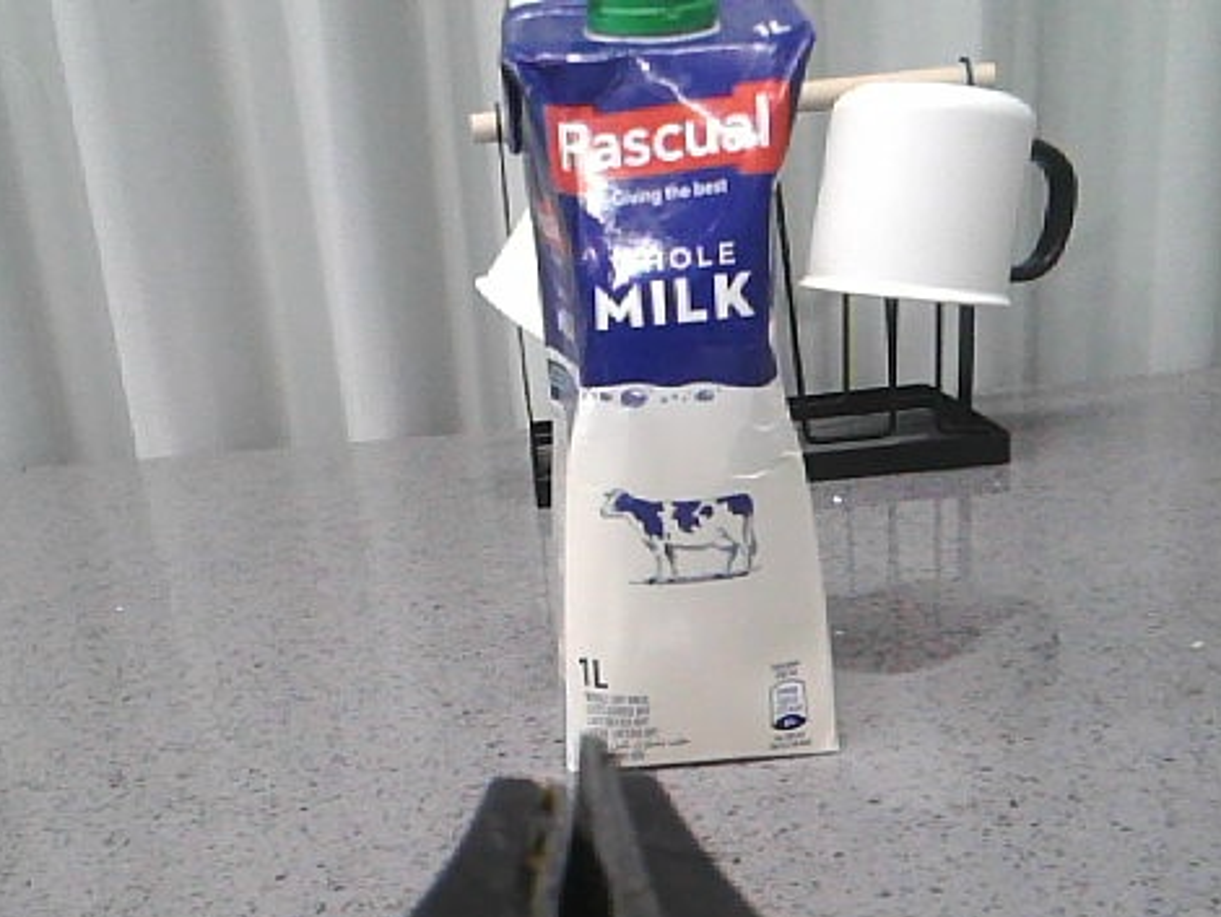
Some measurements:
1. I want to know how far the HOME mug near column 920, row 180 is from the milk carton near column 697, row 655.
Best guess: 11.8 inches.
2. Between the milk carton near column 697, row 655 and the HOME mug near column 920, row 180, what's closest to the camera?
That's the milk carton.
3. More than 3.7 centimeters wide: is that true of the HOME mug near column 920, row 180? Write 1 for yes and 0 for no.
1
